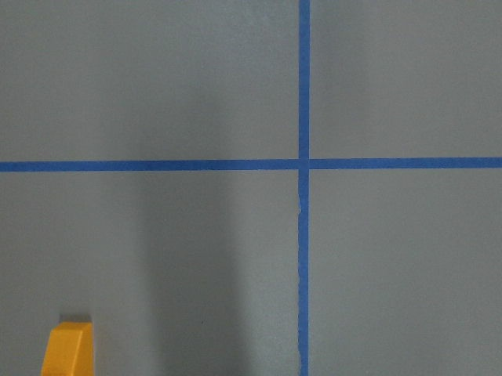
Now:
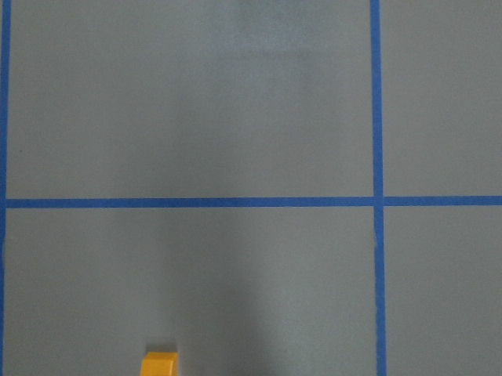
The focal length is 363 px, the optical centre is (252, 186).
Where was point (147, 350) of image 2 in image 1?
[61, 319]
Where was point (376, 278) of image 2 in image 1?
[300, 246]
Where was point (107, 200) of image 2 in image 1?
[14, 163]
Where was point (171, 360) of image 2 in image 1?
[81, 332]
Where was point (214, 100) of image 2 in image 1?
[124, 52]
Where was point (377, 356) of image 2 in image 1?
[300, 327]
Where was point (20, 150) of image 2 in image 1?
out of view
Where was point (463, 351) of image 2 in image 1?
[391, 323]
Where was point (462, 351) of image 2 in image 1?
[390, 323]
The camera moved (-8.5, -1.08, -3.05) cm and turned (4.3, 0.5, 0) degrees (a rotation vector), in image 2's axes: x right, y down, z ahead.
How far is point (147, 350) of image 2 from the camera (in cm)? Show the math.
In image 1: (61, 319)
Lens distortion: small
With the camera's turn undone = (61, 319) rotated by (-4.3, -0.5, 0) degrees = (51, 352)
Disparity in x = 51 - 147 = -96 px
Pixels from centre = 51 - 252 = -201 px
Depth = (focal length * move right - pixels from centre * move ahead) / disparity = (363 * (-8.5) - (-201) * (-3.05)) / (-96) = (-3085.5 - 613.05) / (-96) = -3698.55 / (-96) = 38.5 cm
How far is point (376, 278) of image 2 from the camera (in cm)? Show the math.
In image 1: (300, 246)
Lens distortion: small
With the camera's turn undone = (300, 246) rotated by (-4.3, -0.5, 0) degrees = (297, 274)
Disparity in x = 297 - 376 = -79 px
Pixels from centre = 297 - 252 = 45 px
Depth = (focal length * move right - pixels from centre * move ahead) / disparity = (363 * (-8.5) - 45 * (-3.05)) / (-79) = (-3085.5 - (-137.25)) / (-79) = -2948.25 / (-79) = 37.3 cm
